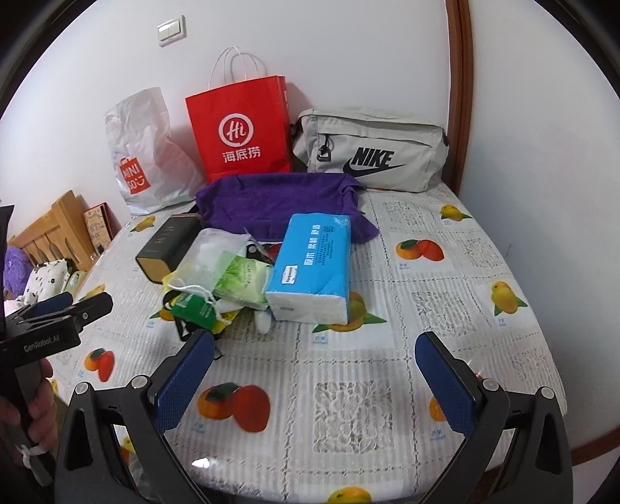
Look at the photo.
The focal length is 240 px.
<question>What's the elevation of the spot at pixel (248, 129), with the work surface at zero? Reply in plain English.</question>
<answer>Its height is 155 mm.</answer>
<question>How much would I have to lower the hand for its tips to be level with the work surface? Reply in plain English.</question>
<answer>The tips are 132 mm up.</answer>
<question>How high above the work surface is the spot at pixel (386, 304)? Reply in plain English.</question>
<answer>Its height is 0 mm.</answer>
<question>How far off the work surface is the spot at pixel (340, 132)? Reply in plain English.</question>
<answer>It's 133 mm up.</answer>
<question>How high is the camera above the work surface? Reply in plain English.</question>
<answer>The camera is at 247 mm.</answer>
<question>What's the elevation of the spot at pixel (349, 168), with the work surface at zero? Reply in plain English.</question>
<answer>Its height is 52 mm.</answer>
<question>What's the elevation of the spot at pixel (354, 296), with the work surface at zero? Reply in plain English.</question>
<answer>Its height is 0 mm.</answer>
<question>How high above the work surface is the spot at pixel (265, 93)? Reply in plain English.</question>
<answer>It's 239 mm up.</answer>
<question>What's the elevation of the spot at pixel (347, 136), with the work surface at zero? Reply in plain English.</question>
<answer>Its height is 123 mm.</answer>
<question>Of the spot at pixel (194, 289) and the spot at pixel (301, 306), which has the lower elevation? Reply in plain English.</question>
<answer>It's the spot at pixel (301, 306).</answer>
